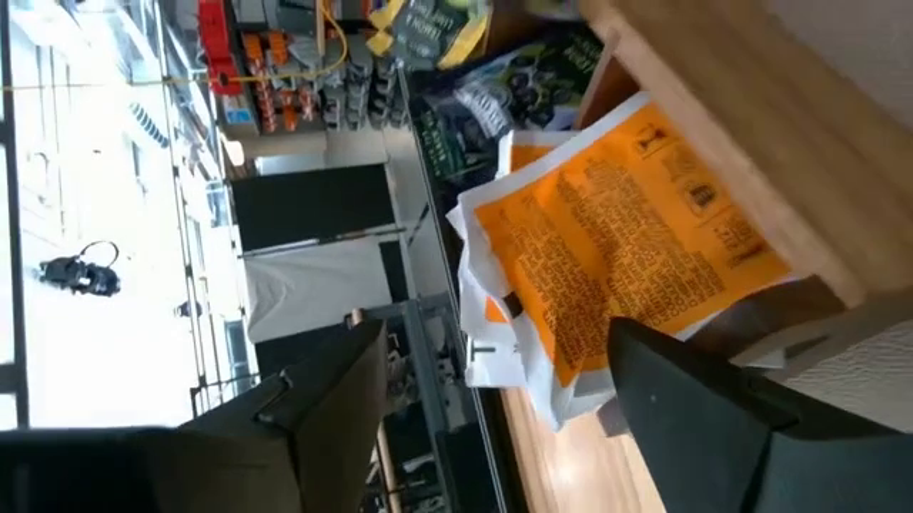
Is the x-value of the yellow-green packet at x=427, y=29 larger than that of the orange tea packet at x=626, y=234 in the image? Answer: no
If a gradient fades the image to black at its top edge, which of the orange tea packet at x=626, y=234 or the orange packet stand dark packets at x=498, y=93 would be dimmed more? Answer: the orange packet stand dark packets
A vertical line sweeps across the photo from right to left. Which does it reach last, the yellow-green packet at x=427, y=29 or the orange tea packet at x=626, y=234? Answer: the yellow-green packet
